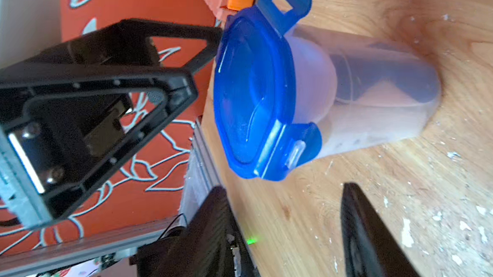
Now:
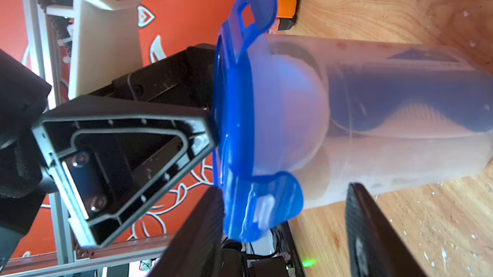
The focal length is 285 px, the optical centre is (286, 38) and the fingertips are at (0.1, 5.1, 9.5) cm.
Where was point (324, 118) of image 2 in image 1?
[334, 86]
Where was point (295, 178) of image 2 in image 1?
[318, 128]
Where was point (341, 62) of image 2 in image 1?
[340, 47]
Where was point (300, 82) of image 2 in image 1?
[321, 59]
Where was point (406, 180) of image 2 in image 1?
[375, 138]
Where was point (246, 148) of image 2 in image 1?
[290, 103]
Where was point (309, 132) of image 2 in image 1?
[325, 96]
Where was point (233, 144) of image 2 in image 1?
[282, 99]
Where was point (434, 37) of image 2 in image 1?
[387, 34]
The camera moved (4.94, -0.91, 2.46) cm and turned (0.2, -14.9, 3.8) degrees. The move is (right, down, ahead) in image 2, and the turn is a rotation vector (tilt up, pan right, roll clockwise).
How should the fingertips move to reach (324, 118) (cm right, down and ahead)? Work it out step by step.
Same point in image 1: (334, 86)
Lens distortion: small
With the camera's turn undone = (334, 86) rotated by (-0.2, 14.9, -3.8) degrees = (419, 85)
Shift in x = 419 - 324 = 95 px
Pixels from centre = 419 - 286 = 133 px
Depth = (focal length * move right - pixels from centre * move ahead) / shift = (285 * 4.94 - 133 * 2.46) / 95 = (1407.9 - 327.18) / 95 = 1080.72 / 95 = 11.4 cm
Right of the camera: about 1.6 cm
Down from the camera: about 3.0 cm
Offset = (right, down, depth) - fingertips = (1.6, 3.0, 11.4) - (0.1, 5.1, 9.5) = (1.5, -2.1, 1.9) cm
Between the fingers? no
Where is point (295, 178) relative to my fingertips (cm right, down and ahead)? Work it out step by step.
Same point in image 1: (318, 128)
Lens distortion: small
With the camera's turn undone = (318, 128) rotated by (-0.2, 14.9, -3.8) degrees = (404, 130)
Shift in x = 404 - 295 = 109 px
Pixels from centre = 404 - 286 = 118 px
Depth = (focal length * move right - pixels from centre * move ahead) / shift = (285 * 4.94 - 118 * 2.46) / 109 = (1407.9 - 290.28) / 109 = 1117.62 / 109 = 10.3 cm
Right of the camera: about 0.3 cm
Down from the camera: about 4.7 cm
Offset = (right, down, depth) - fingertips = (0.3, 4.7, 10.3) - (0.1, 5.1, 9.5) = (0.2, -0.4, 0.8) cm
Between the fingers? maybe
